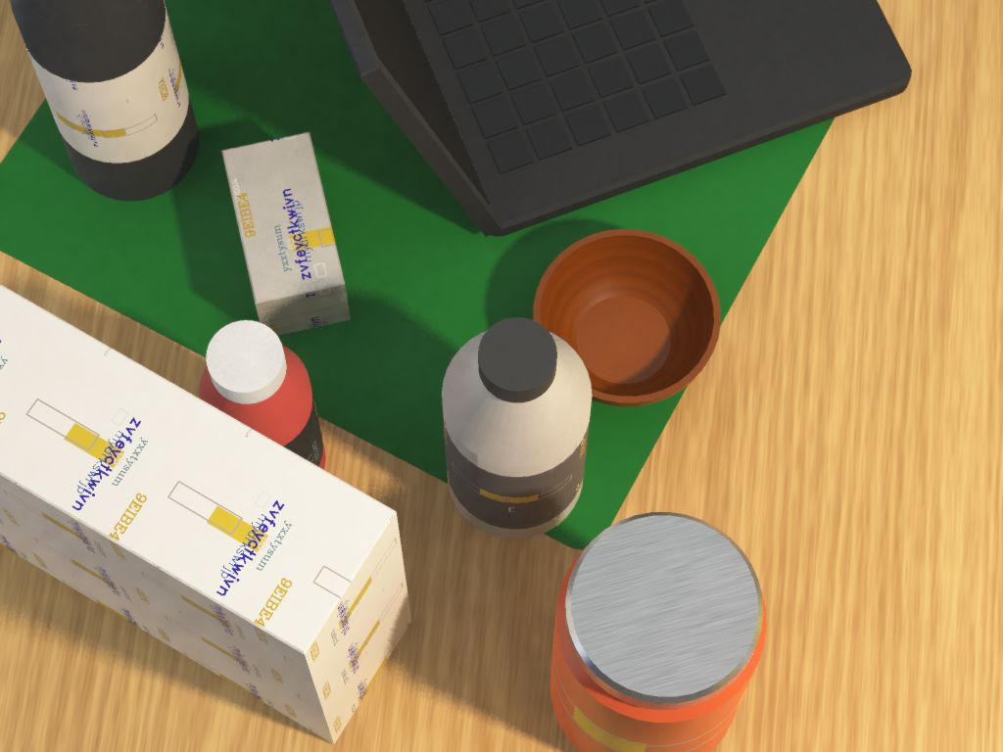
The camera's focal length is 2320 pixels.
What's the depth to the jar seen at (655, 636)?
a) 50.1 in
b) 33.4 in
b
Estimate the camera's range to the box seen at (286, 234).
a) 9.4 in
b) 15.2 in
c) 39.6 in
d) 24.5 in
c
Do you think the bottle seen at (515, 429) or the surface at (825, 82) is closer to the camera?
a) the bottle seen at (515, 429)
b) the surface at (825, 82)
a
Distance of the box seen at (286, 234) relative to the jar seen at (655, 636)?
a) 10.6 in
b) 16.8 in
a
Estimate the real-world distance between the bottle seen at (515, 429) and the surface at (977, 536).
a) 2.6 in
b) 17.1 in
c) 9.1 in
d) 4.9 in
c
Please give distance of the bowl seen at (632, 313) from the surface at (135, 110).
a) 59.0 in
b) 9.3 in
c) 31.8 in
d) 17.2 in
b
